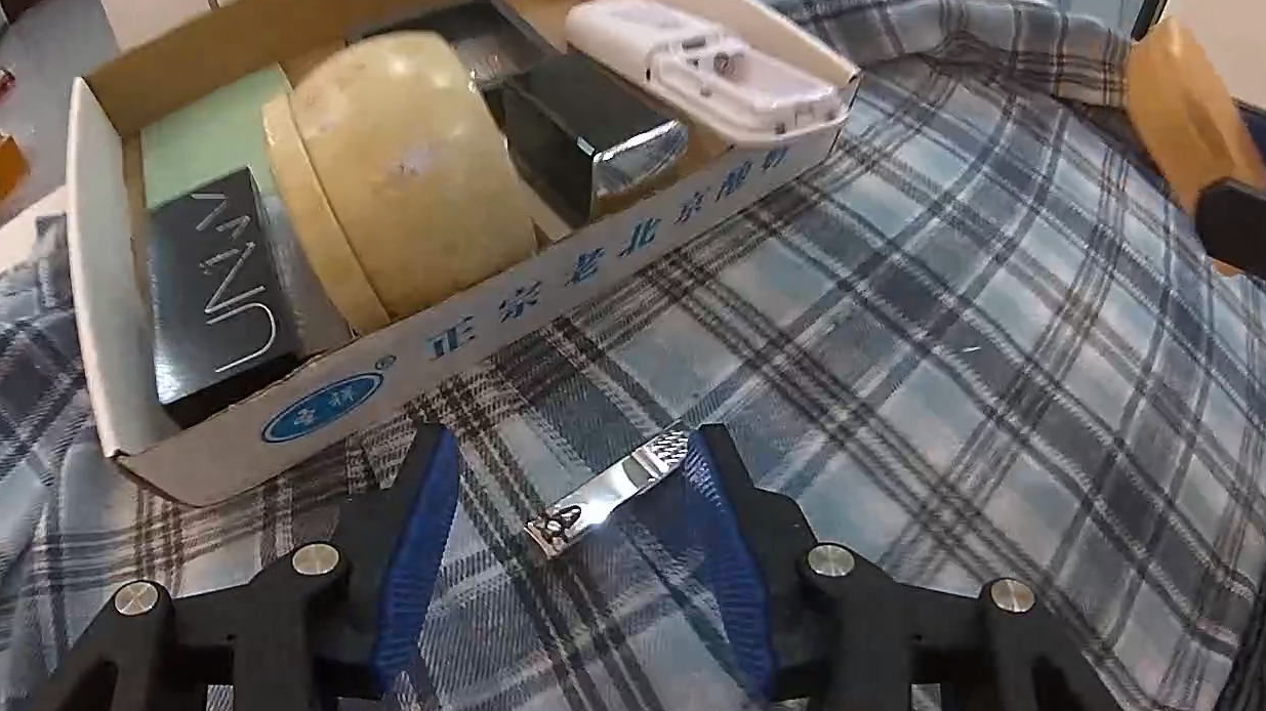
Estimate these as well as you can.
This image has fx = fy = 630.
Input: Planning a pinch grasp on the cream round drum-shaped case at [405, 147]: how wide is it (centimeters)? Digits only.
Output: 3.8
Input: What's the z-distance of the cream round drum-shaped case at [405, 147] from the camera (centimeters)? Digits only.
Output: 12.0
